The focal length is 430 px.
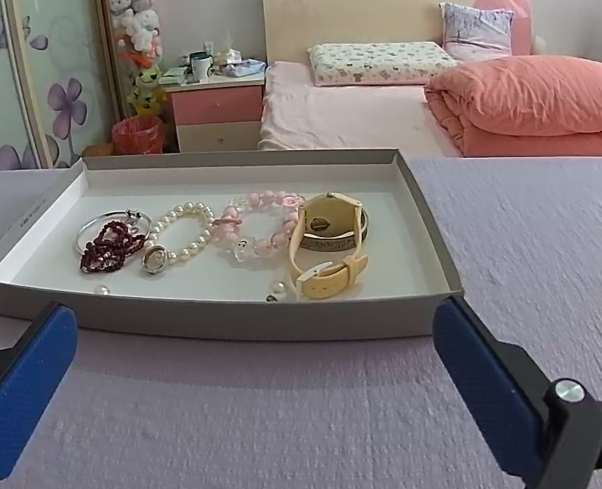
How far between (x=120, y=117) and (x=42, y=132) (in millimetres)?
854

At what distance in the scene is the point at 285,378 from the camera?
23.0cm

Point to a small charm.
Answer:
[275, 294]

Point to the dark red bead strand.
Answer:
(110,248)

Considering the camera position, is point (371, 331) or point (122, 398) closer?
point (122, 398)

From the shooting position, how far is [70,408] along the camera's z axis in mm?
202

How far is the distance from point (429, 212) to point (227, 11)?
6.782 feet

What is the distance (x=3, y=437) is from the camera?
63 mm

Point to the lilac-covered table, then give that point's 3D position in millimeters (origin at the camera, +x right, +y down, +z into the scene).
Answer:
(571, 284), at (201, 37, 274)

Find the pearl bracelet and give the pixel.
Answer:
(184, 234)

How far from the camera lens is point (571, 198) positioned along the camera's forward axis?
0.372m

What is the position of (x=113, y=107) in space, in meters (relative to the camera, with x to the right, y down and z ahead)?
(-1.041, -0.744, 2.135)

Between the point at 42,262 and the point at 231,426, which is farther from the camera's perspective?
the point at 42,262

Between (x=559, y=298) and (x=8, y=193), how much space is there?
1.807ft

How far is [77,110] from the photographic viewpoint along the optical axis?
68.45 inches

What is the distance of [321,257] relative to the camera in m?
0.316

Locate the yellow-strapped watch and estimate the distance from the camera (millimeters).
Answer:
(326,241), 317 millimeters

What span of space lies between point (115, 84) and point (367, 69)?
4.629 ft

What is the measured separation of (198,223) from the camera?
35.4 centimetres

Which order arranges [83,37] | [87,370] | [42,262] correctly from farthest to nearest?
1. [83,37]
2. [42,262]
3. [87,370]

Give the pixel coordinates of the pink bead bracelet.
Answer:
(257, 225)

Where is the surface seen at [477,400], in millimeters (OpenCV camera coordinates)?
(41, 37, 89)

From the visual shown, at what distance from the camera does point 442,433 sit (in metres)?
0.195
